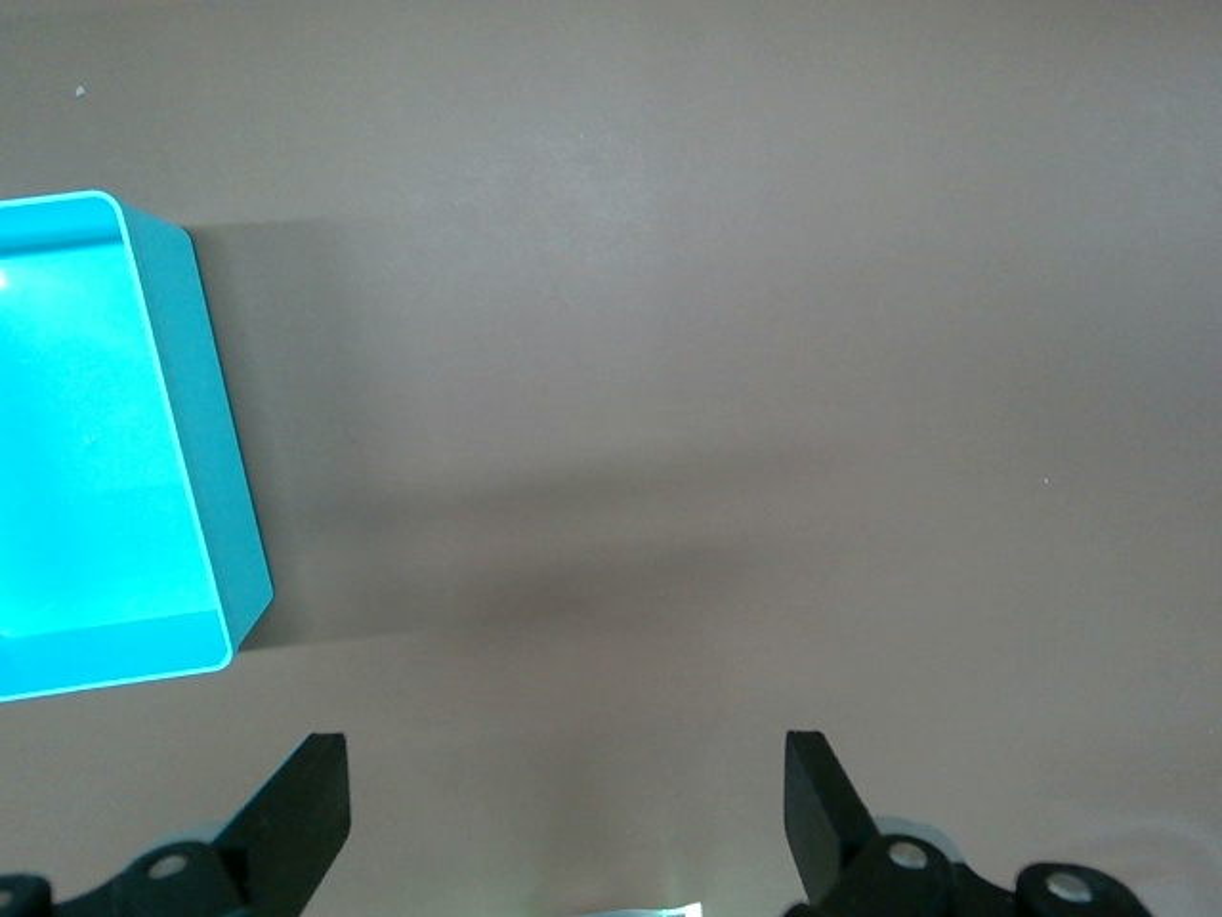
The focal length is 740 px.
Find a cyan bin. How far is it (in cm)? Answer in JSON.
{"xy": [134, 564], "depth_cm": 58.6}
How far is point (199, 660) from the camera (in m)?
0.54
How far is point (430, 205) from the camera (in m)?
0.54
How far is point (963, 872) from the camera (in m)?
0.10
